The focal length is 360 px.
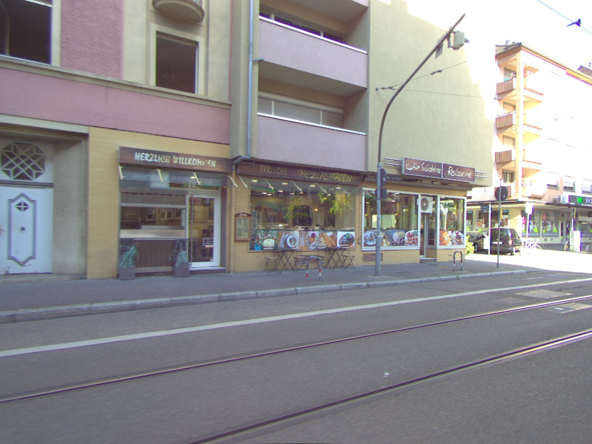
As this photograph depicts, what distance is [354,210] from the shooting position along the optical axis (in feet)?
44.4

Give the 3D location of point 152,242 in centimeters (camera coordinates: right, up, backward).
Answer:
(-391, -54, -1001)

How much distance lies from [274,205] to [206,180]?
5.09 m

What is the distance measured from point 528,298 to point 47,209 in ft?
38.3

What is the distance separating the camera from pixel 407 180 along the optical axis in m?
14.5

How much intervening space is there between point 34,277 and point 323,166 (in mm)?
8733

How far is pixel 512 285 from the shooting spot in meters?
9.51

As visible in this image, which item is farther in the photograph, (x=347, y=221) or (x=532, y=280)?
(x=347, y=221)

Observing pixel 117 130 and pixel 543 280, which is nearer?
pixel 117 130

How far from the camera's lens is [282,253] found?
1202 cm

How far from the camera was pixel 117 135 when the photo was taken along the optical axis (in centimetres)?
954

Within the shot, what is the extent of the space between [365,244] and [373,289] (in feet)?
15.3

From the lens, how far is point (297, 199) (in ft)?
55.6

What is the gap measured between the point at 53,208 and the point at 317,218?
395 inches

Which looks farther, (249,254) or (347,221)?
(347,221)

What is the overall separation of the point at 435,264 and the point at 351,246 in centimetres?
340

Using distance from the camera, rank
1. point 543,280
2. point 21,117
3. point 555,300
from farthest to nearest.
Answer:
point 543,280, point 21,117, point 555,300

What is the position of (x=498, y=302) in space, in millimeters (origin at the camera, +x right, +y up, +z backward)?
(4073, -1556, -7281)

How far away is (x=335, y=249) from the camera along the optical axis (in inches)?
514

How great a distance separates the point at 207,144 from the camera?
10.7 meters

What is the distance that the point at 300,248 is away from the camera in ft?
40.6

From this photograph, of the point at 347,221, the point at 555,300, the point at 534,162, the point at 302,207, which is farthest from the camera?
the point at 534,162

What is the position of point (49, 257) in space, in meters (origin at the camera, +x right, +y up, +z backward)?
(-6.41, -0.90, -9.52)
